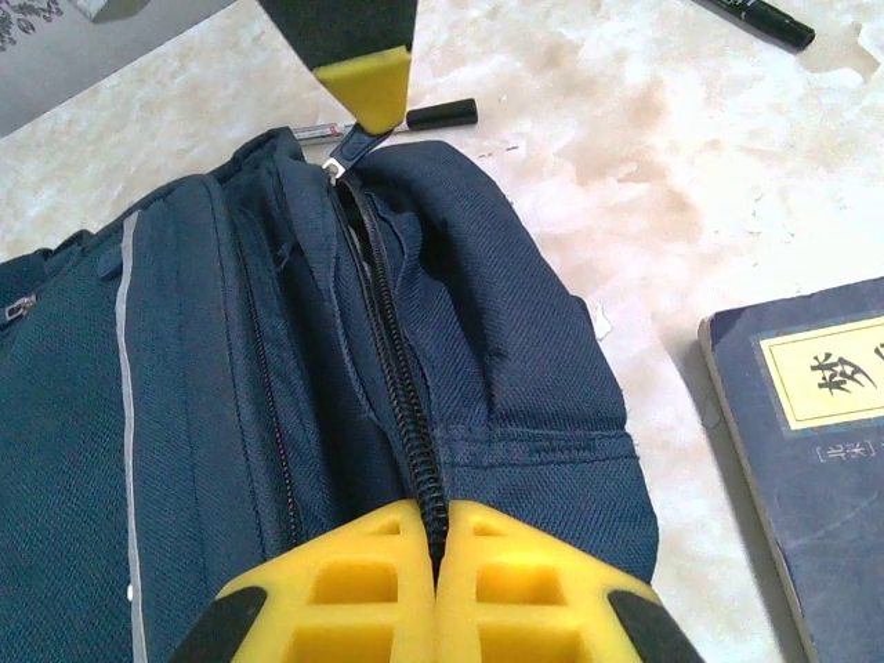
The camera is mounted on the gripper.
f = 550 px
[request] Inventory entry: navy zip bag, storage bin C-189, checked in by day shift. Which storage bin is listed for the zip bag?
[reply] C-189
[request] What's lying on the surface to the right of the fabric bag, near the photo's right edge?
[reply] a dark blue book with a yellow label
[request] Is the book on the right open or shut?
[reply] shut
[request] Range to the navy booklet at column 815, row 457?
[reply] 6 in
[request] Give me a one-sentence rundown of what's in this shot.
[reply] A gripper with yellow fingers is over a navy fabric bag with zippers on a pale mottled surface, with a dark blue book and black-capped markers nearby.
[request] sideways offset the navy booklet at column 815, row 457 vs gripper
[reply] Right 4 in
